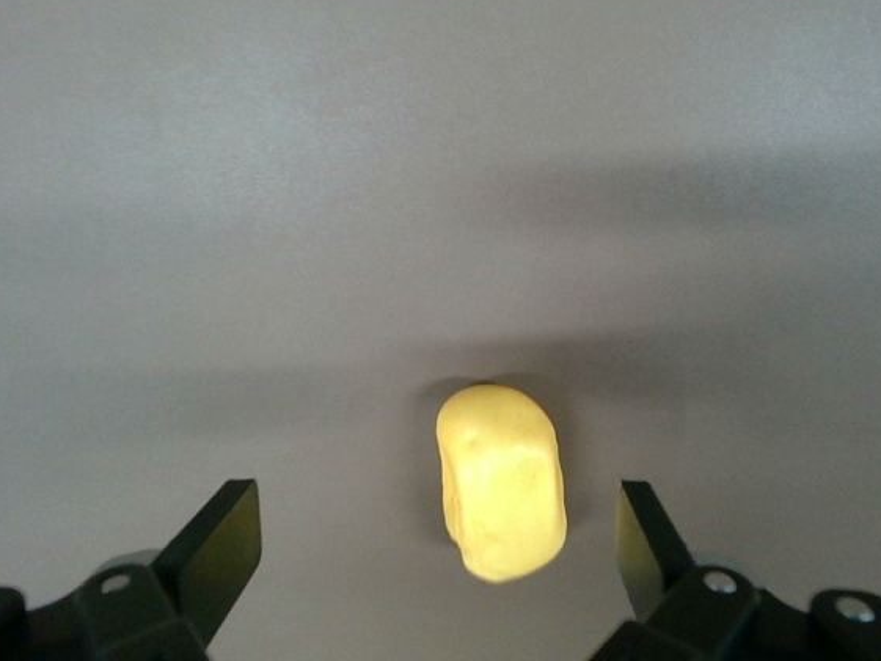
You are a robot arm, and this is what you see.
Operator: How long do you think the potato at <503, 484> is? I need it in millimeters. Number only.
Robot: 76
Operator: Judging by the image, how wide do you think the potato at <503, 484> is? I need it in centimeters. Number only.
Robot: 4.8
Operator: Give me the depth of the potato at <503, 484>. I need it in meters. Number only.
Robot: 0.230
